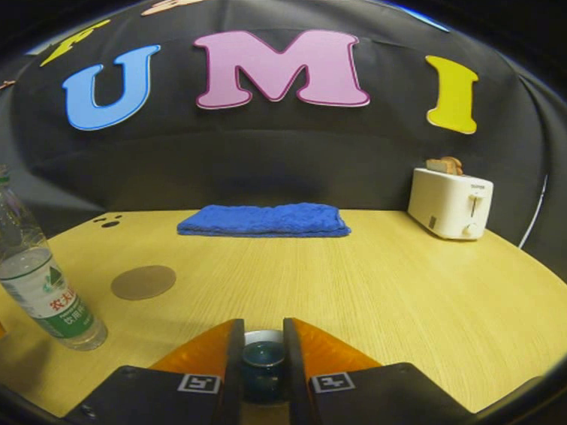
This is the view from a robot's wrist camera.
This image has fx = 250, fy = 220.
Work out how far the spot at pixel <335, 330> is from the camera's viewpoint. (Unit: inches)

8.3 inches

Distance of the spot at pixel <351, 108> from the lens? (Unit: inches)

20.2 inches

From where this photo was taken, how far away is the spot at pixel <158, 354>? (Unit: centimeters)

16.3 centimeters

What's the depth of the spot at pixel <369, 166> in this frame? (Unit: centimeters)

58.5 centimeters

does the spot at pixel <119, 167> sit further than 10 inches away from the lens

Yep

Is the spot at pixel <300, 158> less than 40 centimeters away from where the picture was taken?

Nope

